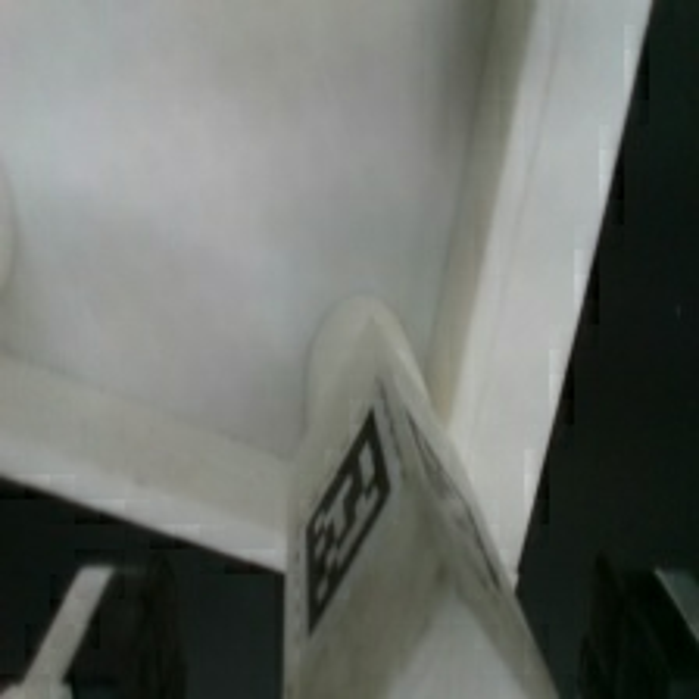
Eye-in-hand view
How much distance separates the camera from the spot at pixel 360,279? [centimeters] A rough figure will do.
14 cm
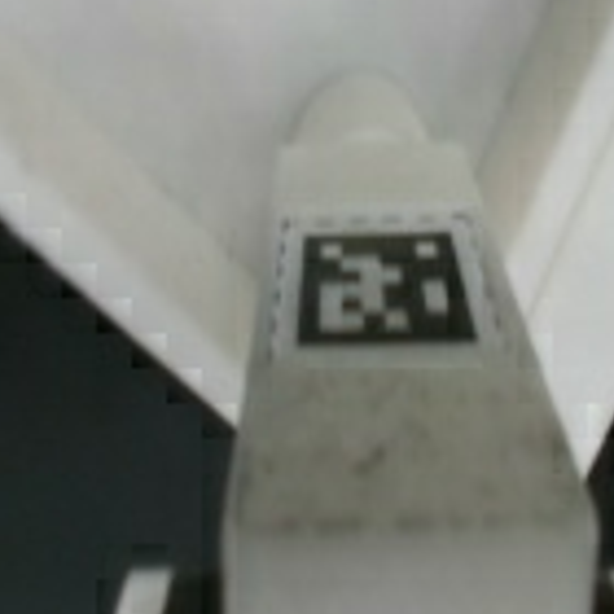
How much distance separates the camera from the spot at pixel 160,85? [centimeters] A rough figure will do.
14 cm
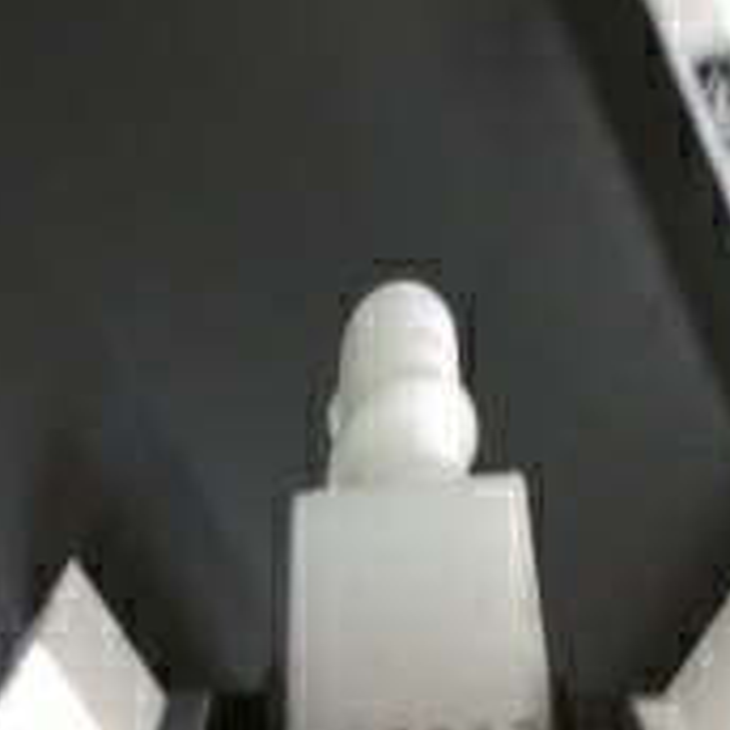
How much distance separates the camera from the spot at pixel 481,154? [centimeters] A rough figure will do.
19 cm
